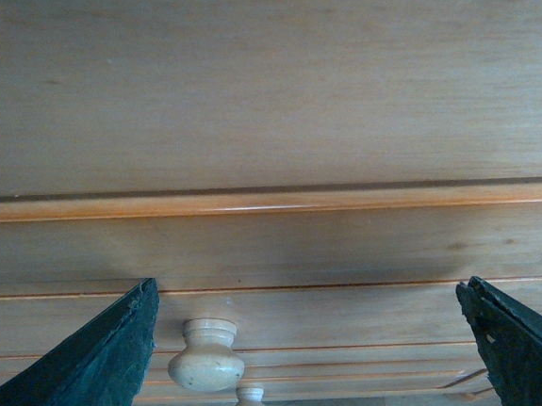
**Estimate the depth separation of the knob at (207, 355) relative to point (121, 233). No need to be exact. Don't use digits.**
thirty-six millimetres

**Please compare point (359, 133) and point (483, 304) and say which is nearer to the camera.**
point (359, 133)

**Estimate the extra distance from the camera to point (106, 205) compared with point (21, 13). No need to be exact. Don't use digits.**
twenty-four millimetres

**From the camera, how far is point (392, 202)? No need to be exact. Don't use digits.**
seventy-one millimetres

